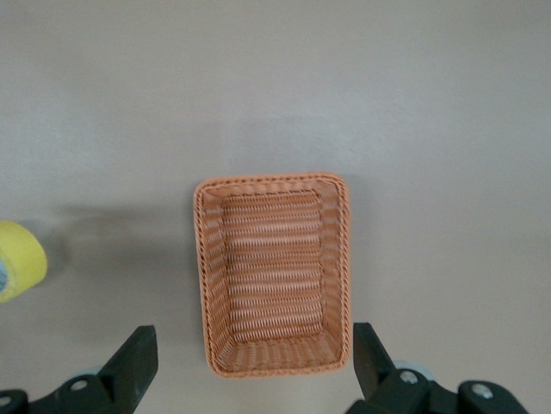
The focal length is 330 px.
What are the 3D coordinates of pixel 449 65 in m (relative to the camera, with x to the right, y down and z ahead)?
(0.289, -0.238, 0.553)

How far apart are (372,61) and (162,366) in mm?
654

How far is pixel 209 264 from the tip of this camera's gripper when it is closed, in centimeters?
39.9

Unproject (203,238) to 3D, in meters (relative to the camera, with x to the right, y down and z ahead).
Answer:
(-0.118, 0.048, 0.534)

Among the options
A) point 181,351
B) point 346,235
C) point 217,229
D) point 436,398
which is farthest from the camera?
point 181,351

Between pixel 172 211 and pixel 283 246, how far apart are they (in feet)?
0.666

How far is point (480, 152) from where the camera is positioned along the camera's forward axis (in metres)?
0.572

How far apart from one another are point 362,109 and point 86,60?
46.6 cm

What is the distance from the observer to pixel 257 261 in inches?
23.34

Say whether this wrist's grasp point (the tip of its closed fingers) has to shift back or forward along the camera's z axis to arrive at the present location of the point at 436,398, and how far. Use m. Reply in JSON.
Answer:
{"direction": "back", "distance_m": 0.065}

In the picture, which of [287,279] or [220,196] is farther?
[287,279]

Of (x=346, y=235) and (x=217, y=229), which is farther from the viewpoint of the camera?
(x=217, y=229)

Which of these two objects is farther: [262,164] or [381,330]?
[381,330]

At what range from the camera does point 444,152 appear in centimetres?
57.2

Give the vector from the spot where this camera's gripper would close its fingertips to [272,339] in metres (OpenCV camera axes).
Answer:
(0.001, 0.183, 0.453)

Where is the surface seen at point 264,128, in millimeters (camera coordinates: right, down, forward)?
(-22, -134, 564)

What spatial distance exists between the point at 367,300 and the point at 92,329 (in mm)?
503

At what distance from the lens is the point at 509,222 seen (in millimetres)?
589

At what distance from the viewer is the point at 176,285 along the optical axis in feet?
1.951

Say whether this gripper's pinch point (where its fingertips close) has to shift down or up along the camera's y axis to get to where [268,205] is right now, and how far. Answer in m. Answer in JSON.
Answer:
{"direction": "up", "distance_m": 0.064}

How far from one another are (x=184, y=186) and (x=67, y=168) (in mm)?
205

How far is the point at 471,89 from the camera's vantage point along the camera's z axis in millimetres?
558

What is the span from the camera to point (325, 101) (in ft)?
1.834

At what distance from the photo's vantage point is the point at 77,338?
0.603 metres

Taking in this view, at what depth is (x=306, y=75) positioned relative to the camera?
55.3cm

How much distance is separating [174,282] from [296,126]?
34.8 cm

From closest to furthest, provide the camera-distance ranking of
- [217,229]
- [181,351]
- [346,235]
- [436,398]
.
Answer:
[436,398], [346,235], [217,229], [181,351]
